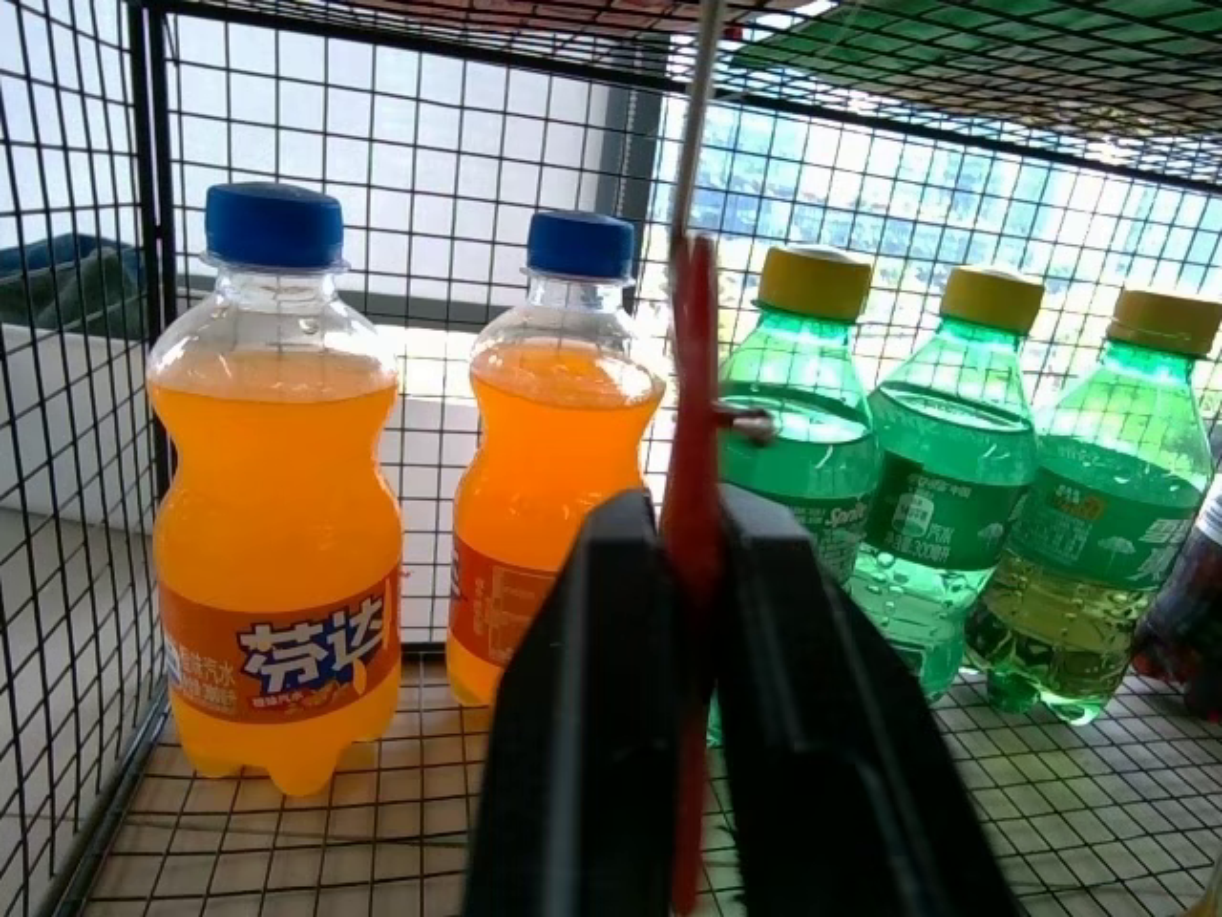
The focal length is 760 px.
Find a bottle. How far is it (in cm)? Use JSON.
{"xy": [273, 383], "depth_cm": 17.7}
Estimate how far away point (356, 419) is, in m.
0.19
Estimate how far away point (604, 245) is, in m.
0.21
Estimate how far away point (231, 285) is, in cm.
17.5
